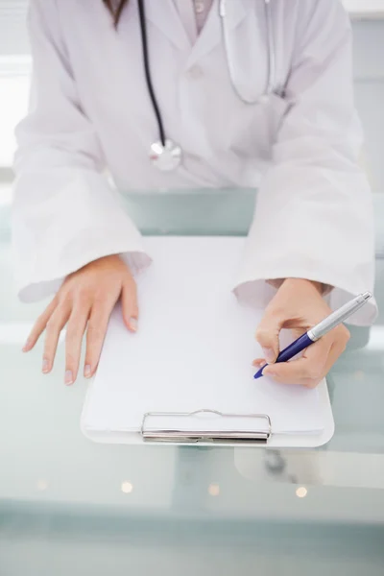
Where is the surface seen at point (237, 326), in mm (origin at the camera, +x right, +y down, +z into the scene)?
(53, 45, 582)

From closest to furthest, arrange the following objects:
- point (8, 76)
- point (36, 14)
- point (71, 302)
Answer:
point (71, 302) < point (36, 14) < point (8, 76)

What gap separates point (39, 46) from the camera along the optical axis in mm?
762

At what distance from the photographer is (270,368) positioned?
498 millimetres

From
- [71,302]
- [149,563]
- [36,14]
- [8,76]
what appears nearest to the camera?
[149,563]

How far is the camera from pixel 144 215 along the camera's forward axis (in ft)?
2.75

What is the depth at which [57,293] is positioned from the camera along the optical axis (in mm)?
653

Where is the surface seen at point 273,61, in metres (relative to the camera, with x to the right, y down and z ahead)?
(0.12, -0.35, 0.77)

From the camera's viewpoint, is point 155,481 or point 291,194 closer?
point 155,481

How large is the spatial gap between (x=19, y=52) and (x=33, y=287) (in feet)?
2.77

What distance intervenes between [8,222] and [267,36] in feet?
1.67

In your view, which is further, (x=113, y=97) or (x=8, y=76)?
(x=8, y=76)

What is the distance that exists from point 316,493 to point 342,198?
0.40m

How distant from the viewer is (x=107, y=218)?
2.31 ft

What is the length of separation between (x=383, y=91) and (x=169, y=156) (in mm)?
756

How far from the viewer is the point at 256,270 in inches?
24.9

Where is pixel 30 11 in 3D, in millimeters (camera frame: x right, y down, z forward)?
(-244, -417, 758)

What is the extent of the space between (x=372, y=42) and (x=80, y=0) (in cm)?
79

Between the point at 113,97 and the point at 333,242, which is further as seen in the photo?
the point at 113,97

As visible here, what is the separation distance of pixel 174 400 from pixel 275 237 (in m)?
0.28

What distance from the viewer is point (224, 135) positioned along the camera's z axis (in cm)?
84

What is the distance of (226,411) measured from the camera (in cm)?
48

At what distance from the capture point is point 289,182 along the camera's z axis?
735 mm
